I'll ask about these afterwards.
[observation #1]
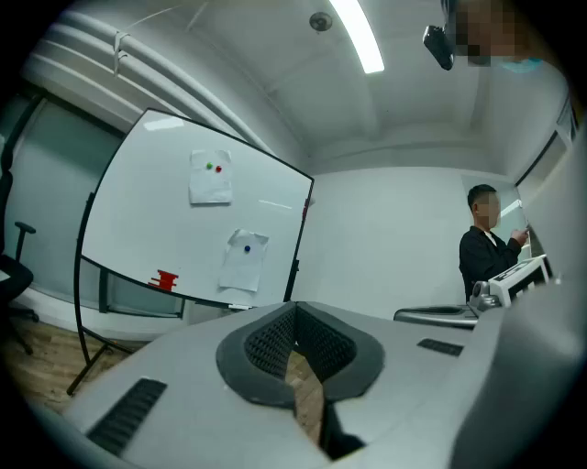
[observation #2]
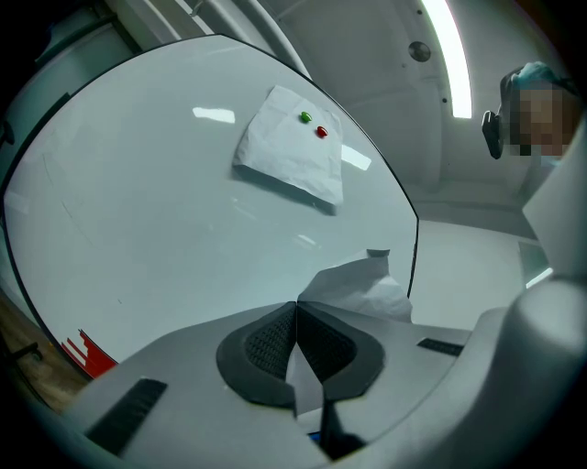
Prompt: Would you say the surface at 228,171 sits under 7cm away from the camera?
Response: no

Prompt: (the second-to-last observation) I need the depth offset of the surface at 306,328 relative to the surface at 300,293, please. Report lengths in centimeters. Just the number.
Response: -154.4

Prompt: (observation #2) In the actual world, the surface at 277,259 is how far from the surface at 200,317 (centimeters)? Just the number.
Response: 12.6

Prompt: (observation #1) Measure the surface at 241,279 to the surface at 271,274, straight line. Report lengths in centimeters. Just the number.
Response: 16.2

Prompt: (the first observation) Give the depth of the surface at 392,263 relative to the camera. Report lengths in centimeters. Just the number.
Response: 117.5

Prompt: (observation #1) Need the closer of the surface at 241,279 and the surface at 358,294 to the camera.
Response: surface at 241,279

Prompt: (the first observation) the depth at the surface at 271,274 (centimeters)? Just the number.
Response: 74.3

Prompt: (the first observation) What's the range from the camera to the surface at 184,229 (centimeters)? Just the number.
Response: 54.0

